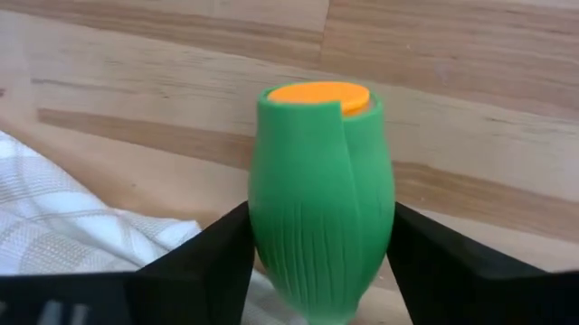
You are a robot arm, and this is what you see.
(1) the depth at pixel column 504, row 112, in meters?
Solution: It's 0.100 meters away.
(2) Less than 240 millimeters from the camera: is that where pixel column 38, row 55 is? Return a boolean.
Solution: true
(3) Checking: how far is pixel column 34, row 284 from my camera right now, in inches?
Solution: 1.3 inches.
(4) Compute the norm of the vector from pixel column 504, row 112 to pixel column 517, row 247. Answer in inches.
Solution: I'd say 2.3 inches.
